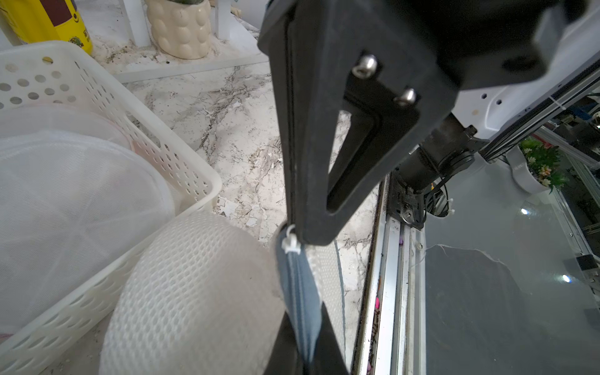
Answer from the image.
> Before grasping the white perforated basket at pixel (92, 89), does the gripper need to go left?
yes
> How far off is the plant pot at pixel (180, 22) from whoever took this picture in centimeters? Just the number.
34.2
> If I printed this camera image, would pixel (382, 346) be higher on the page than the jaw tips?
no
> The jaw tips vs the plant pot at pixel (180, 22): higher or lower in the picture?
lower
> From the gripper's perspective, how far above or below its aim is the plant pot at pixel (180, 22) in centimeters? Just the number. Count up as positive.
+16.3
